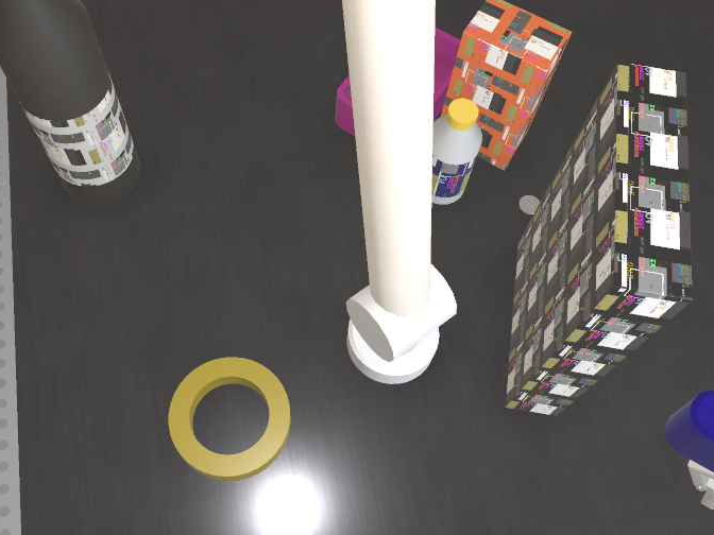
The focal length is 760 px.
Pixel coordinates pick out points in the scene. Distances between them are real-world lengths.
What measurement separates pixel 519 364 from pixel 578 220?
0.18 metres

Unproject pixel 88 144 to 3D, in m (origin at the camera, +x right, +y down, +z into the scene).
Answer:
(-0.264, -0.121, 0.741)

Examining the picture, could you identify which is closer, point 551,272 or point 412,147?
point 412,147

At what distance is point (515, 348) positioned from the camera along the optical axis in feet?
2.51

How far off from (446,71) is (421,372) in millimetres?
394

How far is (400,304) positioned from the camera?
652mm

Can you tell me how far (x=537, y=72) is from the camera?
29.29 inches

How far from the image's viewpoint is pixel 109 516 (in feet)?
2.29

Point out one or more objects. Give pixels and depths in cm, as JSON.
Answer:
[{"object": "box", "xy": [505, 73], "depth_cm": 76.7}, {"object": "bottle", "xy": [454, 150], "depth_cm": 77.7}, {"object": "coin", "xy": [528, 204], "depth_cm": 87.2}]

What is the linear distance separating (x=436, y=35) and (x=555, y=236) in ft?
1.14

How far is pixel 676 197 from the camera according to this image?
0.53m

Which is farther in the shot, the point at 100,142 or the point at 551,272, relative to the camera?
the point at 100,142

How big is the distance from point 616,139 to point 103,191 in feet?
1.74

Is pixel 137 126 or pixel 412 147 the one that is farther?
pixel 137 126

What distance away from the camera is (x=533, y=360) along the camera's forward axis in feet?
2.24

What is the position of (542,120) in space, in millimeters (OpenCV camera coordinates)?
(222, -177, 926)

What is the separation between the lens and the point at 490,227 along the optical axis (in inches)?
33.76

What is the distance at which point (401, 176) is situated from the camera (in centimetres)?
52.1
